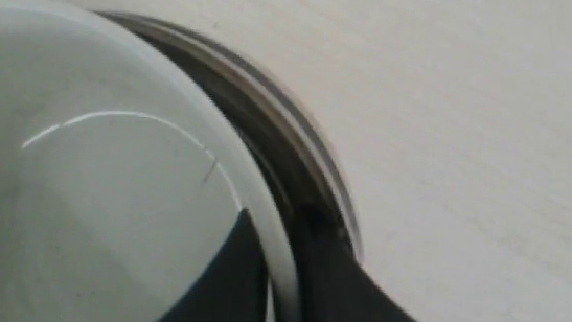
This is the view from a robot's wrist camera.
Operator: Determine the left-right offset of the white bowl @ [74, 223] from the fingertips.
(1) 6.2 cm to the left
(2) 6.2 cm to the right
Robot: (1) 6.2 cm to the left
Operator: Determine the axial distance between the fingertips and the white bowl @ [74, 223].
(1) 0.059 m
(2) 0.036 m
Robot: (2) 0.036 m
